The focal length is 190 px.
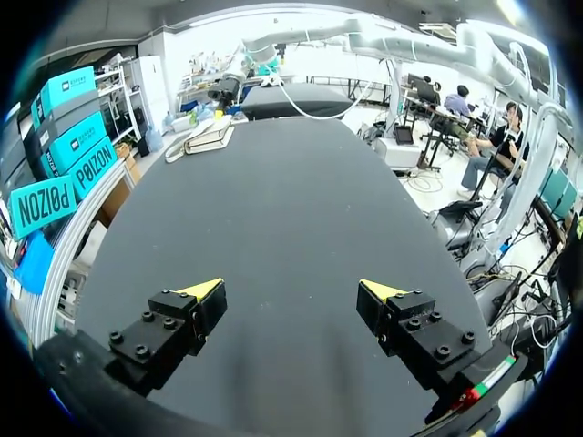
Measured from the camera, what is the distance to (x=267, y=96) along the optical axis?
3.946ft

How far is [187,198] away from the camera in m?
0.363

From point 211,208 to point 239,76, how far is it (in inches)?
23.31

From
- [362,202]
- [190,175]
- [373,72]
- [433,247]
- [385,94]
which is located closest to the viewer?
[433,247]

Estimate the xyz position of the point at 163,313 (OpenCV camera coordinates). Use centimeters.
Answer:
(-5.6, 4.3, 6.3)

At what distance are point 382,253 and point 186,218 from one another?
1.097ft

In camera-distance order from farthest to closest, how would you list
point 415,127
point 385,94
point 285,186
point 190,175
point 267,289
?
1. point 385,94
2. point 415,127
3. point 190,175
4. point 285,186
5. point 267,289

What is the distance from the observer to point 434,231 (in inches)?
10.91

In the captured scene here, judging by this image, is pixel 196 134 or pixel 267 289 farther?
pixel 196 134

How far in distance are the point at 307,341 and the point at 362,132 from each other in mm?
2315

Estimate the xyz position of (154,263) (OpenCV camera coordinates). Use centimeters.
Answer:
(-22.1, 7.6, 24.8)

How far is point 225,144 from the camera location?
0.542 m

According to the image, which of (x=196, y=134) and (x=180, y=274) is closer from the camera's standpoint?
(x=180, y=274)

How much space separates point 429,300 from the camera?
62mm

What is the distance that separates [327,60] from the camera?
3.501 m

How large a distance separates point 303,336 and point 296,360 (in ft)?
0.096

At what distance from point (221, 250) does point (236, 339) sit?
132 millimetres

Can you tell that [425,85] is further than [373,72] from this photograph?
No

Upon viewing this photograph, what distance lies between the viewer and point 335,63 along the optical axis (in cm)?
355.0

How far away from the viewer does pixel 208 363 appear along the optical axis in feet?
0.504

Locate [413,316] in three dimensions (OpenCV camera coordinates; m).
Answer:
(0.051, 0.042, 0.061)

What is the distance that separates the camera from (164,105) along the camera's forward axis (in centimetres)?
317.2

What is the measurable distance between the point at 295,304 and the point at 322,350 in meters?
0.064
